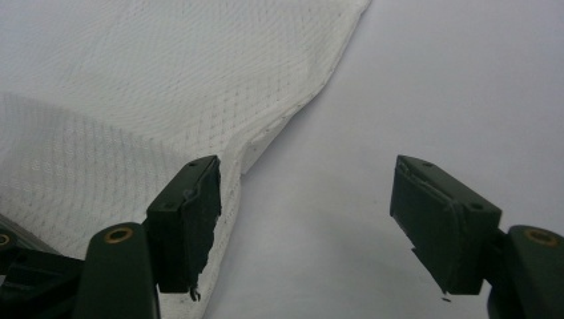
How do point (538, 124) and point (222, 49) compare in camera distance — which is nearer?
point (538, 124)

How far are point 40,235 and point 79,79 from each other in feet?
0.389

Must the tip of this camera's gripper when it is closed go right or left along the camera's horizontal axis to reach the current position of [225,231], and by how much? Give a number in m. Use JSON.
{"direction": "left", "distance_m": 0.037}

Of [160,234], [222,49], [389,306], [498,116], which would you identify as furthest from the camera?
[222,49]

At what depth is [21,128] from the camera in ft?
0.640

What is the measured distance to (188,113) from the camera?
187 millimetres

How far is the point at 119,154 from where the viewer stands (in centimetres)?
17.4

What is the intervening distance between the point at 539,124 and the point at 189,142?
197 millimetres

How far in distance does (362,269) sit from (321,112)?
9.1 cm

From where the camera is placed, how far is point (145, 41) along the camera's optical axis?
0.227m

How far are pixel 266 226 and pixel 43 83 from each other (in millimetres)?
207

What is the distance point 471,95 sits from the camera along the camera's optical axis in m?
0.170

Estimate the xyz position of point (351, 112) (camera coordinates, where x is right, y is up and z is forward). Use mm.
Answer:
(42, 28, 174)

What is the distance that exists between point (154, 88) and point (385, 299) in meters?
0.190

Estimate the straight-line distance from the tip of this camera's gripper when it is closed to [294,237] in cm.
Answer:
4.4

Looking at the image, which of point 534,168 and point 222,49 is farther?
point 222,49

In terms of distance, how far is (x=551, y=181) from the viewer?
143 millimetres

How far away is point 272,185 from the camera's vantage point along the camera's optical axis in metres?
0.157

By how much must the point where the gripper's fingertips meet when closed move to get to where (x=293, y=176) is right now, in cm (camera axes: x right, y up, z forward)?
(-0.2, -0.3, 4.6)

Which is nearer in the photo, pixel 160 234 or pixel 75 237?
pixel 160 234

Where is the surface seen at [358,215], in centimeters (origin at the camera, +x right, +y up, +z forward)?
(3.8, -2.8, 14.4)

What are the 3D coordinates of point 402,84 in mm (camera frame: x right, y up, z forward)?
(75, 47, 180)

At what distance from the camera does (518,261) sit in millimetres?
58

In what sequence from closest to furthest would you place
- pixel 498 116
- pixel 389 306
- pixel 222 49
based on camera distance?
pixel 389 306 → pixel 498 116 → pixel 222 49

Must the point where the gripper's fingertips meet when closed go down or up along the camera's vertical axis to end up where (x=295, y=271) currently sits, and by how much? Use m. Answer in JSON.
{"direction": "down", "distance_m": 0.046}

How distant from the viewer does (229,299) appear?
0.132 m

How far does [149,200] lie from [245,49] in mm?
123
